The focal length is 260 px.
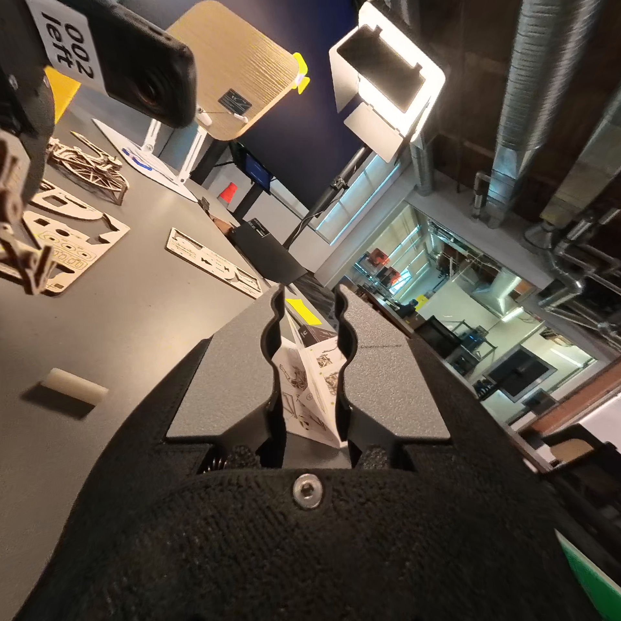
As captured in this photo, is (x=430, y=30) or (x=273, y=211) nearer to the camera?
(x=430, y=30)

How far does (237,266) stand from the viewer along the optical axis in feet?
1.62

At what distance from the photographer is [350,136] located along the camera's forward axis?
2008mm

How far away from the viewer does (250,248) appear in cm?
69.1

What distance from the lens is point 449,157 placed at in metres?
4.25

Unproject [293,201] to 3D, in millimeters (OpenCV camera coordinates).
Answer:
(-267, -1751, 4179)

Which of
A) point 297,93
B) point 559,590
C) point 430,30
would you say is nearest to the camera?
point 559,590

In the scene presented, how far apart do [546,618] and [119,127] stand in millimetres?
3241

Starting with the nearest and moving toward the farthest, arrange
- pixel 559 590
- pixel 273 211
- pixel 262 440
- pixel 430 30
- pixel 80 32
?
pixel 559 590 < pixel 262 440 < pixel 80 32 < pixel 430 30 < pixel 273 211

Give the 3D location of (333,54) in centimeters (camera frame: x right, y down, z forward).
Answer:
(4.7, -52.1, 53.0)

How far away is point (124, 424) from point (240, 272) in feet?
1.39

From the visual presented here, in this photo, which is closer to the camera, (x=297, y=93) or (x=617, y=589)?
(x=617, y=589)

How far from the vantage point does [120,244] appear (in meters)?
0.28

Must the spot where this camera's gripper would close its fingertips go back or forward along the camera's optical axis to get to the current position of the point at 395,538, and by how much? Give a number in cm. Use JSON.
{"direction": "back", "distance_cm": 10.9}

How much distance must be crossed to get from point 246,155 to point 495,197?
11.896 feet

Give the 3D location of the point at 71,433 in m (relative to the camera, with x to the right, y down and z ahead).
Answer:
(-0.115, 0.059, 0.125)

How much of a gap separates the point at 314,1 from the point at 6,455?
2.05 meters

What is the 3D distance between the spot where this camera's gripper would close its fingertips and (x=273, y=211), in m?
4.19

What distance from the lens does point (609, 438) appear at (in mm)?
4656

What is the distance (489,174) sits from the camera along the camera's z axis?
397.2 centimetres

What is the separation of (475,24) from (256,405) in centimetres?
380.1

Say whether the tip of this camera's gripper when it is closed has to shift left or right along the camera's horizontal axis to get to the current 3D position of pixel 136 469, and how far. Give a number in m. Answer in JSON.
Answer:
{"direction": "left", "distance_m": 0.038}

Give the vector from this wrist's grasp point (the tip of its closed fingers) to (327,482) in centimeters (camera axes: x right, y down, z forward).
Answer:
(0.4, 4.8, -10.2)

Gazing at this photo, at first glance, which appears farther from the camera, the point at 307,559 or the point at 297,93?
the point at 297,93

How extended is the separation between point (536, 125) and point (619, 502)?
2.83 metres

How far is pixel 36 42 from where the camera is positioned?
145 mm

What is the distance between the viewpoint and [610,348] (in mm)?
4355
